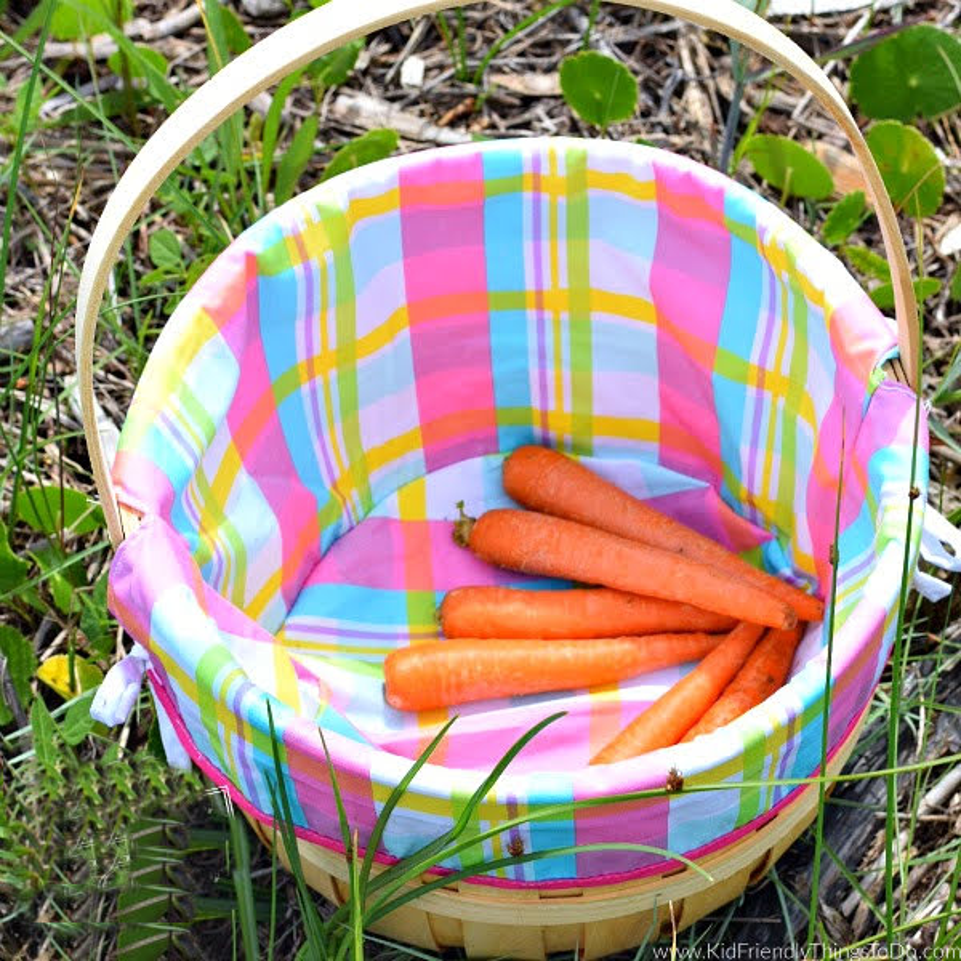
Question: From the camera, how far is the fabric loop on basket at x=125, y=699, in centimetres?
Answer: 73 centimetres.

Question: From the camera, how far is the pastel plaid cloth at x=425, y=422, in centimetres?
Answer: 90 centimetres.

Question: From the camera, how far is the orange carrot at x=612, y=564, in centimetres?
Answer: 85 centimetres.

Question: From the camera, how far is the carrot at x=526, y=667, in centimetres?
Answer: 83 centimetres.

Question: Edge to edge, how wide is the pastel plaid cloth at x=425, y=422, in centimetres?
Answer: 31 centimetres.

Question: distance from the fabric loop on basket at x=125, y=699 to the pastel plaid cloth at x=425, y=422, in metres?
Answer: 0.22 metres.

